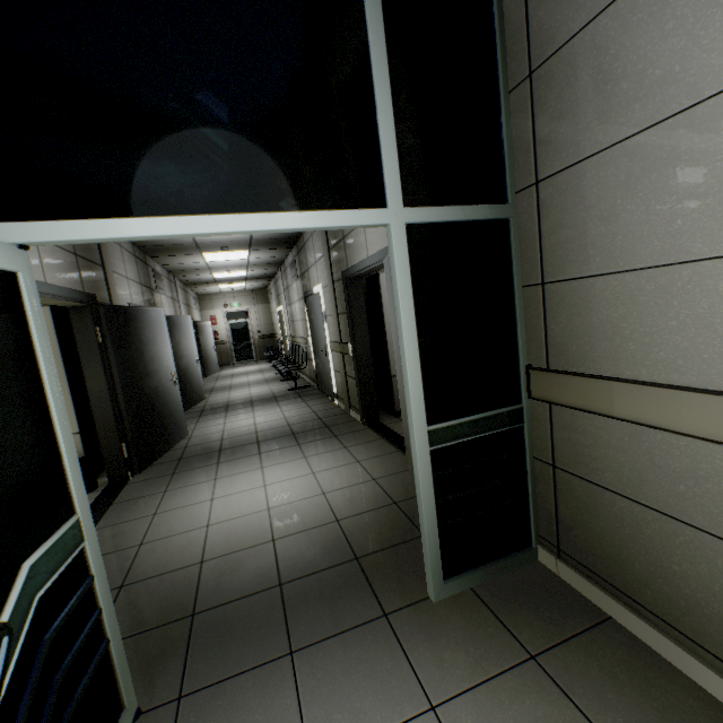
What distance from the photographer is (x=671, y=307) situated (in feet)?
4.29

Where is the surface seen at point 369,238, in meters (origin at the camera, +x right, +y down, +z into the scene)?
(0.09, -1.33, 3.92)

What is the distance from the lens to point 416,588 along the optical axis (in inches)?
81.7

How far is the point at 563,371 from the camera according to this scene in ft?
5.77

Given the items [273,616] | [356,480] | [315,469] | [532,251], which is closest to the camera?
[532,251]

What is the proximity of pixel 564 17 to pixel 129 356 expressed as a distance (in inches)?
194

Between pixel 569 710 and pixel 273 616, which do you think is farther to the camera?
pixel 273 616

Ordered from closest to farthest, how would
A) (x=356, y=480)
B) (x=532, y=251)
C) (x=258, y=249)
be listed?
(x=532, y=251) < (x=356, y=480) < (x=258, y=249)

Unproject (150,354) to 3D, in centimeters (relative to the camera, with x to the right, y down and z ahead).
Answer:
(-289, -10, 496)

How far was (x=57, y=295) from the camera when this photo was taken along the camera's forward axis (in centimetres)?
325

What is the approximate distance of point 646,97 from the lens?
4.18ft

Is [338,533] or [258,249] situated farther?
[258,249]

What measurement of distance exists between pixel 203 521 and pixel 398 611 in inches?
77.0

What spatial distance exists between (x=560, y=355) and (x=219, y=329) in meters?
16.4

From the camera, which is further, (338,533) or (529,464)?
(338,533)

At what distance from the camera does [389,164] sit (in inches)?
65.8

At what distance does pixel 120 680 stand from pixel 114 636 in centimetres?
18

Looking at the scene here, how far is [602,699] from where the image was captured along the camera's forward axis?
1399 mm

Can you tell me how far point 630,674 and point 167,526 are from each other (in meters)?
3.21

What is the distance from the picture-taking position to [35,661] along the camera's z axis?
3.60 feet

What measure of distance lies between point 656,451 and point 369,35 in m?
2.13

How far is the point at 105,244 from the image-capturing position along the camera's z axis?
4785mm

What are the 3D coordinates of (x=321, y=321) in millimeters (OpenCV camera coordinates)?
(-750, -750, 6758)
